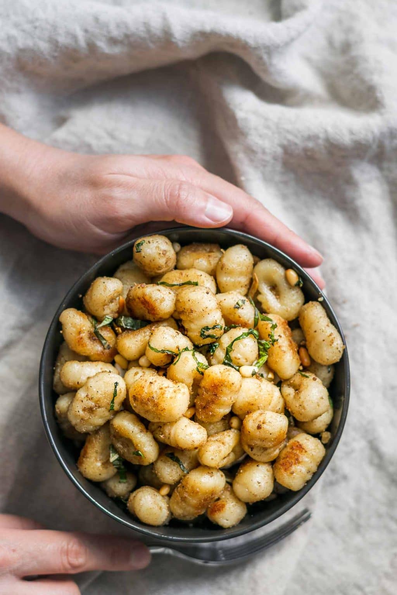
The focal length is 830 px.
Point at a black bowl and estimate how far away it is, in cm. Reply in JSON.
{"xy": [69, 453], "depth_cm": 44.3}
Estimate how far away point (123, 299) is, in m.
0.443
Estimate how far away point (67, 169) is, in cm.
49.4
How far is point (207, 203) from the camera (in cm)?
45.2
